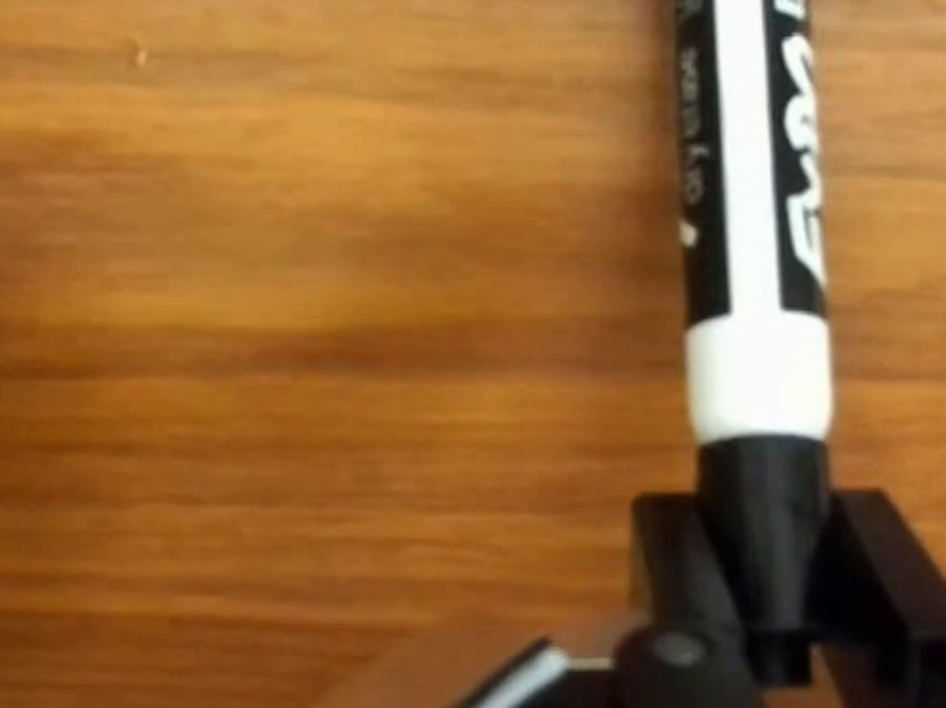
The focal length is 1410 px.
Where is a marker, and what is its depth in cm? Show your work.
Pixel: (745, 102)
Opposite edges: (681, 210), (819, 203)
Apparent size = sqrt((819 - 681)^2 + (210 - 203)^2) = 138 px
Physical size ≈ 1.7 cm
Depth = focal length * physical size / apparent size = 1410 * 1.7 / 138 = 17.4 cm
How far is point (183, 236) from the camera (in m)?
0.220
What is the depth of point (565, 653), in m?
0.128
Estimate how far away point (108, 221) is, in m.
0.221
